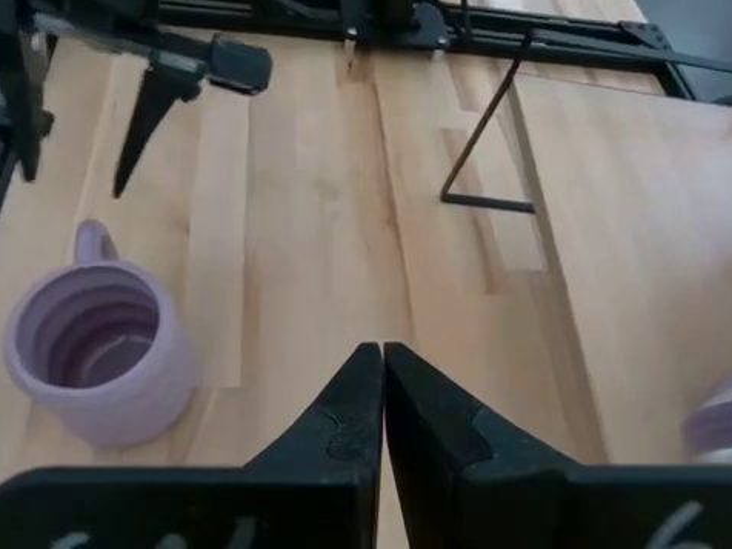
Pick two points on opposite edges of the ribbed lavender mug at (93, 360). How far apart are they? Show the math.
Physical size ≈ 8.2 cm
Opposite edges: (52, 410), (160, 282)
Apparent size = √((160 - 52)² + (410 - 282)²) = 167 px
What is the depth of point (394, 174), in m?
0.489
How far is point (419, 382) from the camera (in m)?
0.085
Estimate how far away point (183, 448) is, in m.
0.331
